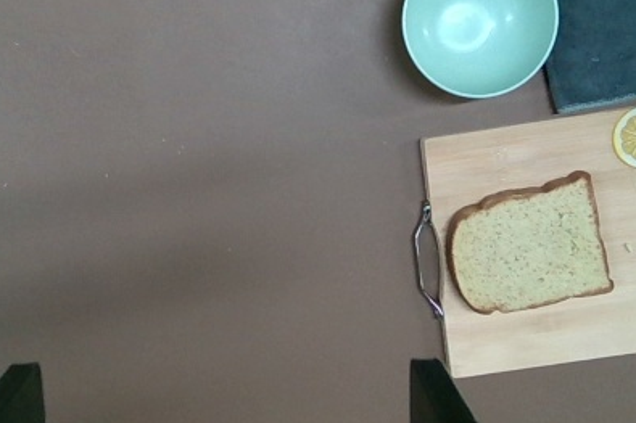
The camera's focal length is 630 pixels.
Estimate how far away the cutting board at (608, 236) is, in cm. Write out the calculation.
Real size ≈ 23.6 cm
Edges: (592, 114), (625, 353)
Size in pixels = √((625 - 592)² + (353 - 114)²) = 241 px
Distance from the camera = focal length · real size / size in pixels = 630 · 23.6 / 241 = 61.7 cm
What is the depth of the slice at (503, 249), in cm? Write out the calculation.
Real size ≈ 14.5 cm
Edges: (450, 261), (598, 230)
Size in pixels = √((598 - 450)² + (261 - 230)²) = 151 px
Distance from the camera = focal length · real size / size in pixels = 630 · 14.5 / 151 = 60.5 cm
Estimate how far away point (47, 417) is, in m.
0.613
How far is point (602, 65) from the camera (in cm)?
58.0
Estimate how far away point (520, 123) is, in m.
0.587
